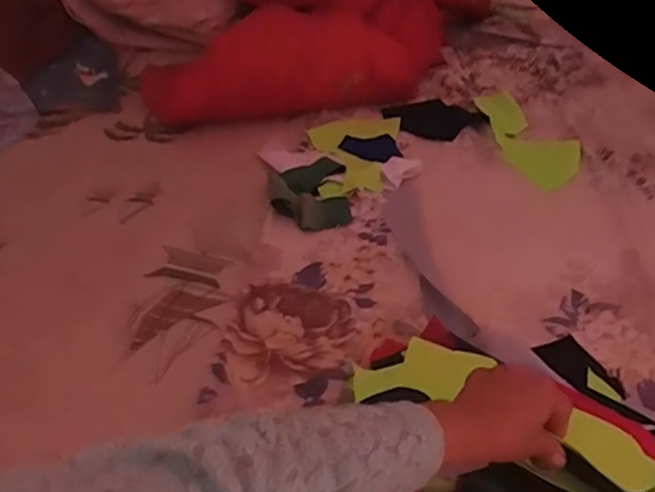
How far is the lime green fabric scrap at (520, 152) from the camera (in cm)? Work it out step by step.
Edges: (473, 99), (577, 172)
True size: about 22.3 cm
Apparent size = sqrt((577 - 473)^2 + (172 - 99)^2) = 127 px
Focal length: about 610 px
Distance from the camera = focal length * true size / apparent size = 610 * 22.3 / 127 = 107.1 cm
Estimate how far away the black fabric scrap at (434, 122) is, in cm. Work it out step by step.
Edges: (381, 110), (488, 121)
True size: about 19.6 cm
Apparent size = sqrt((488 - 381)^2 + (121 - 110)^2) = 108 px
Distance from the camera = focal length * true size / apparent size = 610 * 19.6 / 108 = 110.7 cm
